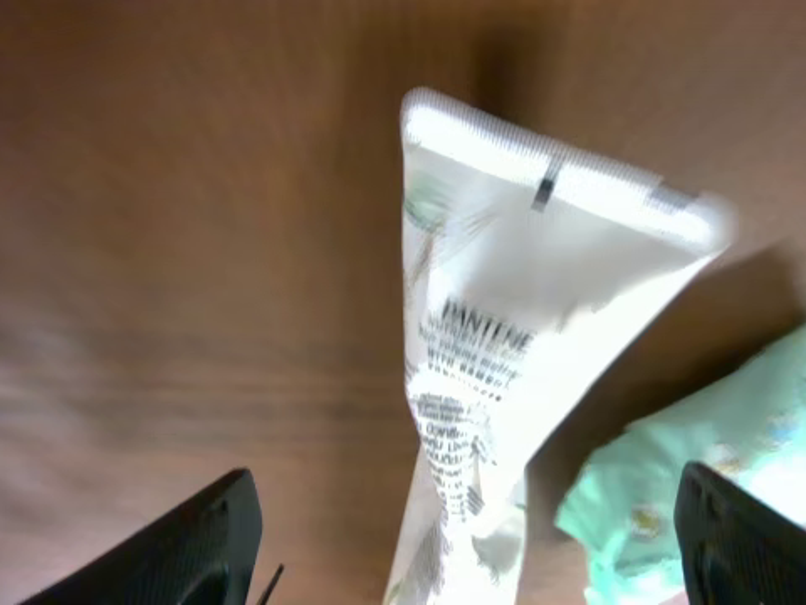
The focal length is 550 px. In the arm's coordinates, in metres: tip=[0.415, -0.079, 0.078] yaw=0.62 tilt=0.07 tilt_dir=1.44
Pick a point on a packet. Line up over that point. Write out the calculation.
Packet: pixel (558, 244)
Where the gripper would land: (460, 391)
Gap right in the picture ≈ 0.023 m
Gap up in the picture ≈ 0.032 m
Picture right, in the arm's axes = (cos(yaw), sin(yaw)) = (cos(0.62), sin(0.62)) = (0.814, 0.581)
Picture up, in the arm's axes = (-sin(yaw), cos(yaw)) = (-0.581, 0.814)
Move = gap right · picture right + gap up · picture up = 0.023 · (0.814, 0.581) + 0.032 · (-0.581, 0.814) = (0.000, 0.039) m
Goal = tip + move = (0.415, -0.079) + (0.000, 0.039) = (0.415, -0.040) m
Length of the move = √(0.000² + 0.039²) = 0.039 m
Lined up already (within 0.02 m)? 0.039 ≥ 0.02, so no
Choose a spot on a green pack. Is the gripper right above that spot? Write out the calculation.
Green pack: pixel (790, 426)
Where the gripper would land: (460, 391)
Gap right in the picture ≈ 0.101 m
Gap up in the picture ≈ -0.029 m
Picture right, in the arm's axes = (cos(yaw), sin(yaw)) = (cos(0.62), sin(0.62)) = (0.814, 0.581)
Picture up, in the arm's axes = (-sin(yaw), cos(yaw)) = (-0.581, 0.814)
Move = gap right · picture right + gap up · picture up = 0.101 · (0.814, 0.581) + (-0.029) · (-0.581, 0.814) = (0.099, 0.035) m
Goal = tip + move = (0.415, -0.079) + (0.099, 0.035) = (0.514, -0.044) m
Length of the move = √(0.099² + 0.035²) = 0.105 m
Lined up (within 0.02 m)? 0.105 ≥ 0.02, so no
